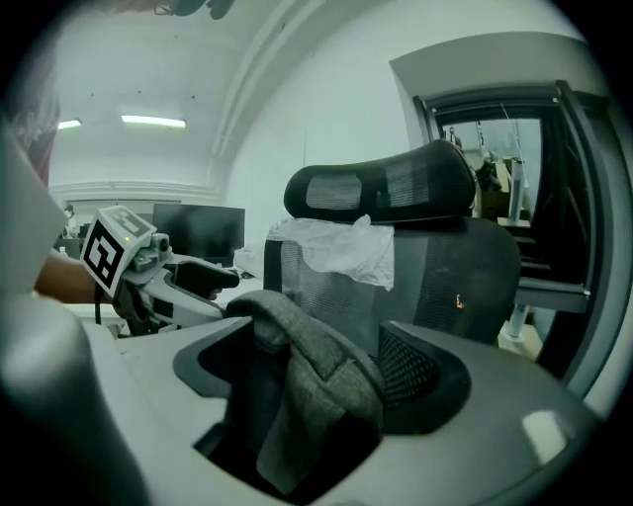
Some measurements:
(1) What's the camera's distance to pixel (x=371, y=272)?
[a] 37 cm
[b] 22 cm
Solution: b
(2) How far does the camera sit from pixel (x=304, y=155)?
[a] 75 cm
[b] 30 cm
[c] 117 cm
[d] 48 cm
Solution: a
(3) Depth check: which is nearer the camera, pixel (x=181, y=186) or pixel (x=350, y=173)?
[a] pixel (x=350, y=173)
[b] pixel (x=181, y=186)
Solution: a
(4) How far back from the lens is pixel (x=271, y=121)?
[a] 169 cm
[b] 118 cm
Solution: b
